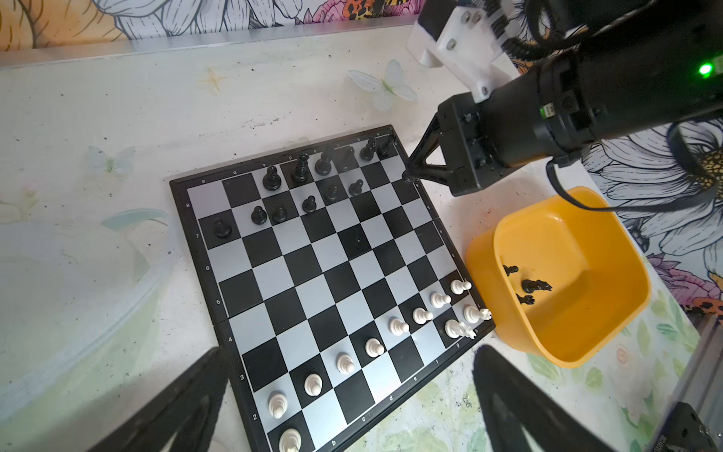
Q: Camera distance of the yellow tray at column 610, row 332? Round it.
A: approx. 30cm
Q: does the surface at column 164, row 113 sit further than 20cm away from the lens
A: yes
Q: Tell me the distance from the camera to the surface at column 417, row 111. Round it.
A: approx. 42cm
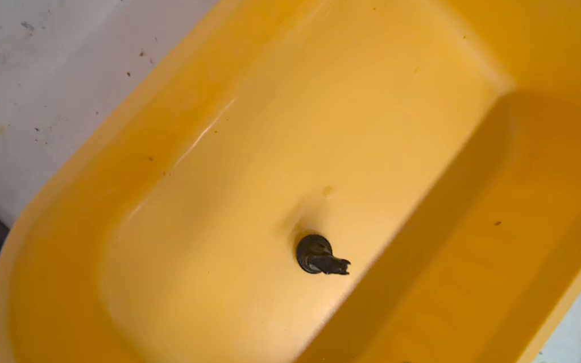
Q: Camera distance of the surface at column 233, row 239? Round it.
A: approx. 19cm
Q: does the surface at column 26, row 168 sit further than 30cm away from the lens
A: no
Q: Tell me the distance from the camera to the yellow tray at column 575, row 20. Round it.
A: approx. 17cm
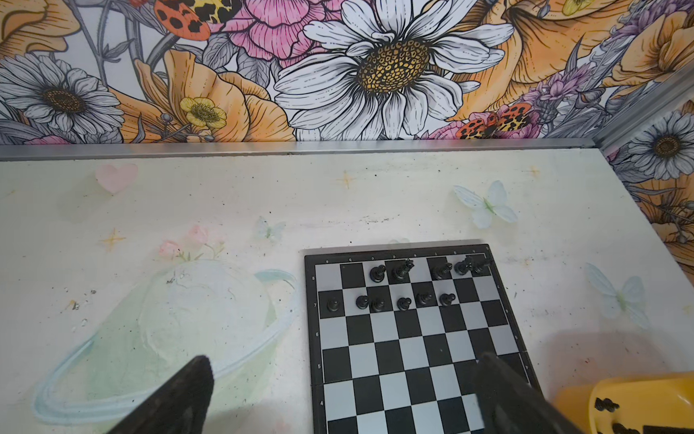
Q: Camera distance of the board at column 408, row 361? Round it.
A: approx. 33cm
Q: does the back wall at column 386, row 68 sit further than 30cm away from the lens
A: yes
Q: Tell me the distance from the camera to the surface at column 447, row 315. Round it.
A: approx. 36cm
